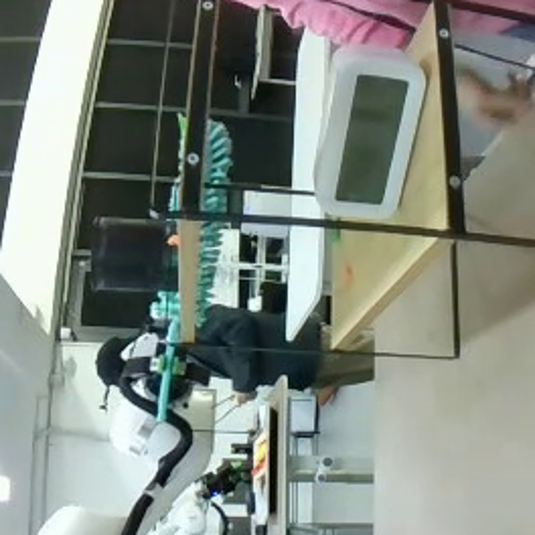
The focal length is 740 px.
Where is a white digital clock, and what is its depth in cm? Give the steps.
Pixel: (377, 82)
Opposite edges: (325, 127), (412, 139)
Size in the image = √((412 - 325)² + (139 - 127)²) = 88 px
Real size ≈ 7.1 cm
Depth = focal length · real size / size in the image = 740 · 7.1 / 88 = 59.7 cm
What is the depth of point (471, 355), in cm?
84.9
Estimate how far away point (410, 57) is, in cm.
58.3
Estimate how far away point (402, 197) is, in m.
0.60
